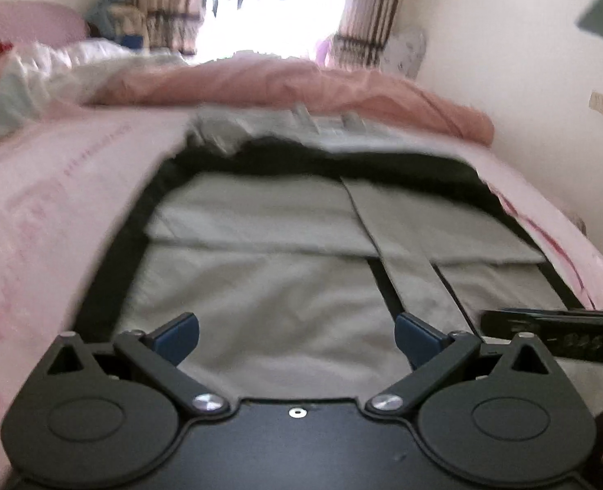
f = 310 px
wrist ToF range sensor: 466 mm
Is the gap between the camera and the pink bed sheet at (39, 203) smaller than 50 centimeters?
Yes.

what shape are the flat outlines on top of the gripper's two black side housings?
They are oval.

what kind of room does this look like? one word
Bedroom

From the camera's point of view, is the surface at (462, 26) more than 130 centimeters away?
Yes.

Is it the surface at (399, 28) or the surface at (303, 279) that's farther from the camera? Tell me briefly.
It's the surface at (399, 28).

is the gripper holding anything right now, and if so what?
Nothing, the fingers are open

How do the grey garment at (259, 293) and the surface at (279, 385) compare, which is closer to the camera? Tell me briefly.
The surface at (279, 385) is closer.

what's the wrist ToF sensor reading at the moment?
The wrist ToF sensor reads 466 mm.

